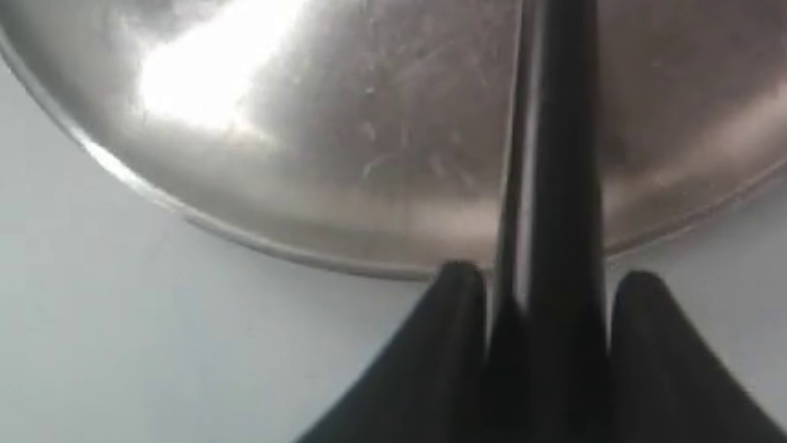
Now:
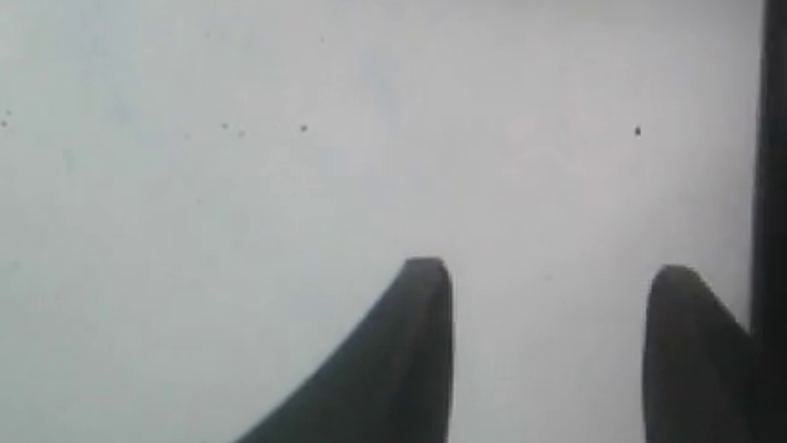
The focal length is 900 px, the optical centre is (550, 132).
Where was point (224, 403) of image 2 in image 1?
out of view
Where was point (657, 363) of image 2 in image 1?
on the gripper
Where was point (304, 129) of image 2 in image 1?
out of view
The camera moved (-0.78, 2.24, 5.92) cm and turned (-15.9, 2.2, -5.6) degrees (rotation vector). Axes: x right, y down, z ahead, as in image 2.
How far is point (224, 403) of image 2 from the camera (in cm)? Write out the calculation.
Match in image 1: out of view, so can't triangulate
Depth by eye ≈ 17.8 cm
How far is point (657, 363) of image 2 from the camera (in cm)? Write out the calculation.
Match in image 1: it moves with the camera, so can't triangulate
Depth by eye ≈ 11.5 cm
